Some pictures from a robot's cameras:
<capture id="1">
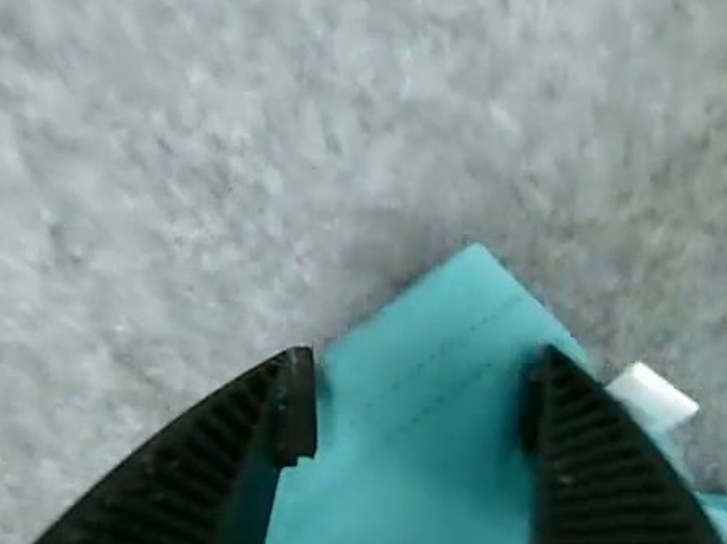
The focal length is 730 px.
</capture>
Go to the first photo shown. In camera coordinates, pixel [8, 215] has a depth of 13 cm.
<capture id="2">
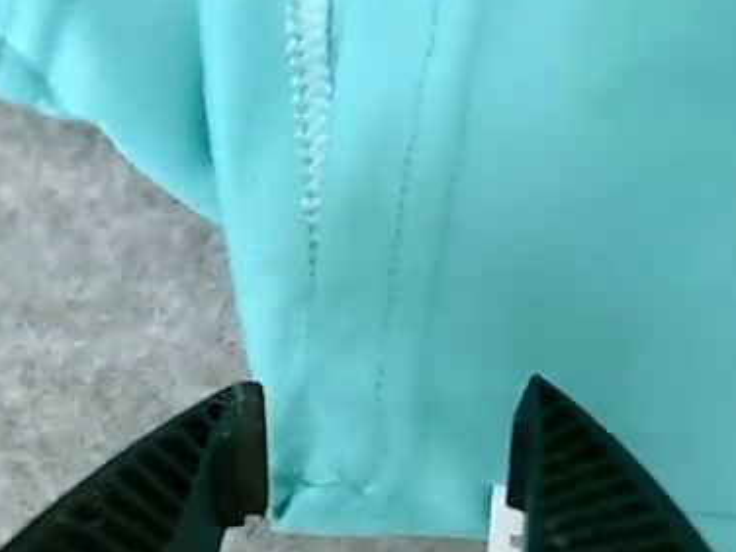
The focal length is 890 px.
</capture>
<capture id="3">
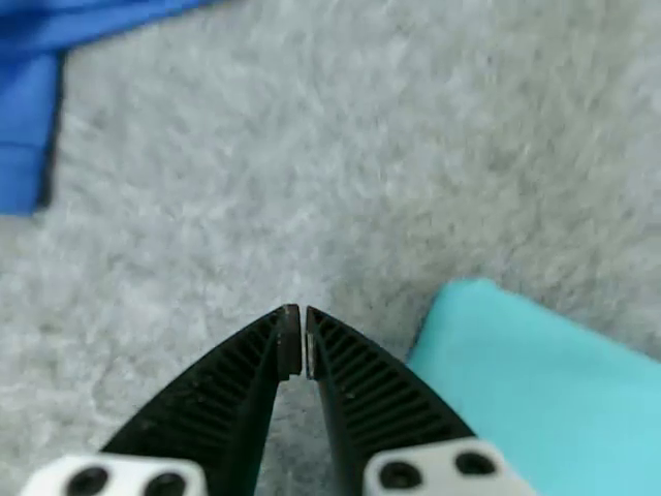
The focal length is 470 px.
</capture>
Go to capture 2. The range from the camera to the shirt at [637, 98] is 14 cm.
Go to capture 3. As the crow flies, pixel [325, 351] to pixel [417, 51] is 9 cm.
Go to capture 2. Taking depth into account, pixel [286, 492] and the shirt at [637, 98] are 9 cm apart.
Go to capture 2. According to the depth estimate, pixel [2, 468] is 16 cm from the camera.
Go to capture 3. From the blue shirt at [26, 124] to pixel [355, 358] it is 11 cm.
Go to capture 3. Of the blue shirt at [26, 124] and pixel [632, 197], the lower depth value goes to the blue shirt at [26, 124].
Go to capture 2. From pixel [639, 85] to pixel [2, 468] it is 13 cm.
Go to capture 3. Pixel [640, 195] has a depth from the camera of 16 cm.
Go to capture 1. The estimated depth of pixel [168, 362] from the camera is 14 cm.
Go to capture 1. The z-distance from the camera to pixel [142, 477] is 10 cm.
